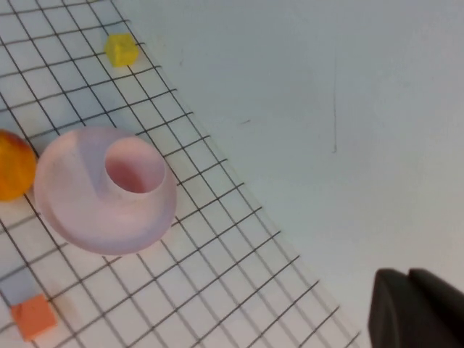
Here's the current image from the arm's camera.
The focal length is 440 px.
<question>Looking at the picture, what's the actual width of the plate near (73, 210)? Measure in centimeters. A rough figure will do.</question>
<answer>19 centimeters.</answer>
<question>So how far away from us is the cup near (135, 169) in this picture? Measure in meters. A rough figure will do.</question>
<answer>0.61 meters.</answer>
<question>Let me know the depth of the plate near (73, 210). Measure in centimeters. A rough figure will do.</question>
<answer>57 centimeters.</answer>
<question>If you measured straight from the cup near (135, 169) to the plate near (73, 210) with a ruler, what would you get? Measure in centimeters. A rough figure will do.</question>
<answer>10 centimeters.</answer>
